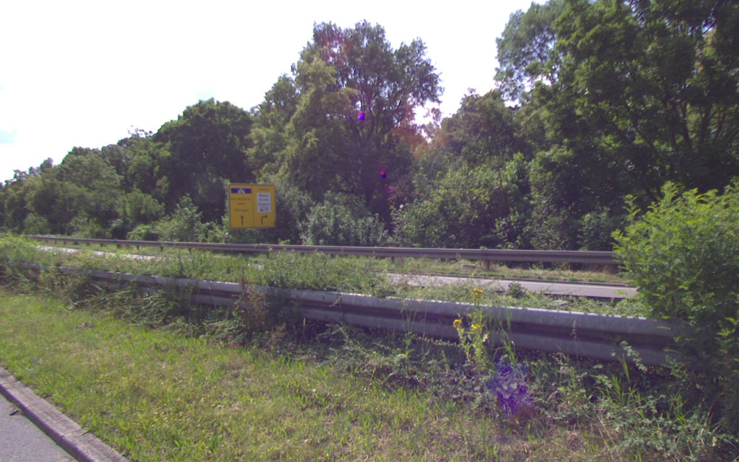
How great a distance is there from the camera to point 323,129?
33826 mm

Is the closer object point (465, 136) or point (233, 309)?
point (233, 309)

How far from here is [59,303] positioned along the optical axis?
32.1ft

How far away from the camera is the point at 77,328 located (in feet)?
26.2

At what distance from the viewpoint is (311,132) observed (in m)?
34.1

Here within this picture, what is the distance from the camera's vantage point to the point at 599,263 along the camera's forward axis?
14098 millimetres

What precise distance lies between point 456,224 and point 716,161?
1036cm

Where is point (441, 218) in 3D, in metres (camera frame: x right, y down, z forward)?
(3.37, -0.56, 24.91)

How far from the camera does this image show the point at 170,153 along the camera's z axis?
2853 inches

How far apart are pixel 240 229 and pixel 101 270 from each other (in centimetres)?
1901

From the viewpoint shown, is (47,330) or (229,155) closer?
(47,330)

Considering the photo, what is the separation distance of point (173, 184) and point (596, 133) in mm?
60365

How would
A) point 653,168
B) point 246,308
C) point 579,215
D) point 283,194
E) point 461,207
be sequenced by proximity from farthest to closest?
point 283,194 > point 461,207 > point 579,215 > point 653,168 > point 246,308

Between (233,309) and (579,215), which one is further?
(579,215)

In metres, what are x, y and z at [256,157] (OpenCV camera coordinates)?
(-10.81, -6.85, 52.74)

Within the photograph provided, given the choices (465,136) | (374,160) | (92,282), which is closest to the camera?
(92,282)

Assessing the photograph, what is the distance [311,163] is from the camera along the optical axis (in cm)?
3641

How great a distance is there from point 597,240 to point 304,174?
2218 centimetres

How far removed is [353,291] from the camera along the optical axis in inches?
208

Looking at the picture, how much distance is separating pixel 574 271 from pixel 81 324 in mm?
13704

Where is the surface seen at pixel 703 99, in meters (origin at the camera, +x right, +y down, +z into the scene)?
(8.47, -3.26, 13.22)

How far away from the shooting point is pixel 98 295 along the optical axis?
8985 millimetres

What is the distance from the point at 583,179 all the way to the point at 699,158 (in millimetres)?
3596
